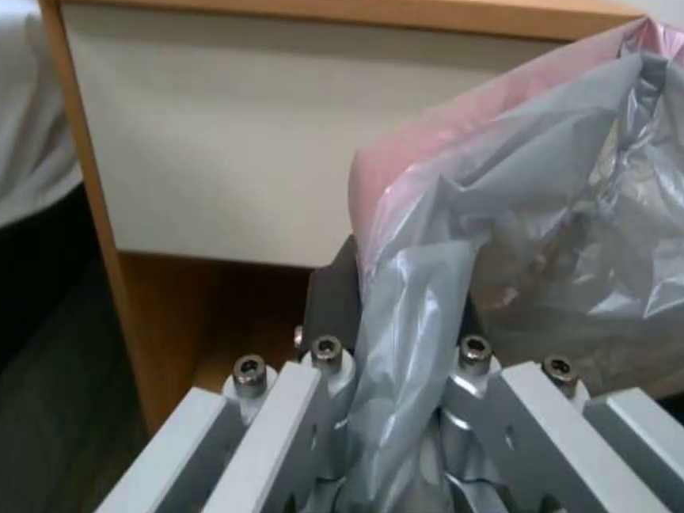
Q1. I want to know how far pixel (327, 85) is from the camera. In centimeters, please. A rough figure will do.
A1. 25 cm

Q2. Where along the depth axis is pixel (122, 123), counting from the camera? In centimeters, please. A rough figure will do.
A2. 27 cm

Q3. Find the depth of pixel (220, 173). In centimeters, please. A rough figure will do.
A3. 28 cm

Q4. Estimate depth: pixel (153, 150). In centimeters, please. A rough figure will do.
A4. 28 cm

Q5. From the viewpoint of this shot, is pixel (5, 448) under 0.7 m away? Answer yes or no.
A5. Yes

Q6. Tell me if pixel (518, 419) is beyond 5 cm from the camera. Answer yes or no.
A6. Yes

